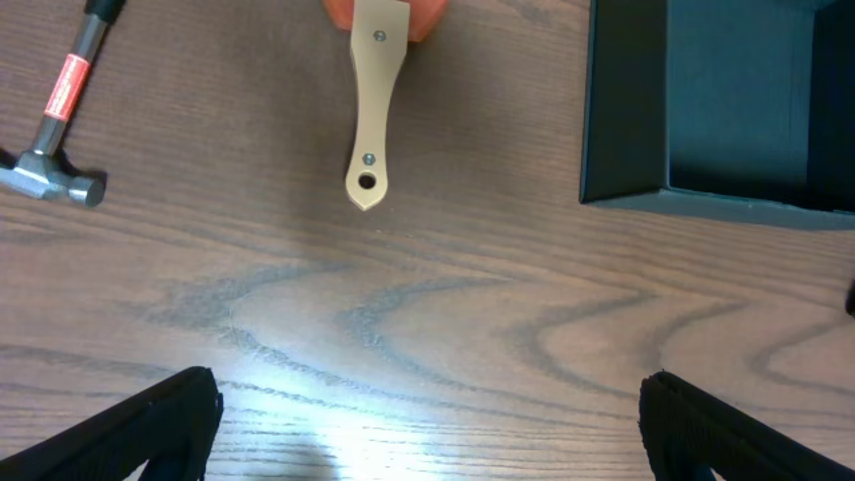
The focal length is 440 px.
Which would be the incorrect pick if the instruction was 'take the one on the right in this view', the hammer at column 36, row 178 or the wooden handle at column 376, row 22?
the hammer
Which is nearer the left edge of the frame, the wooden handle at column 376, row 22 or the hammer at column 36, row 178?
the hammer
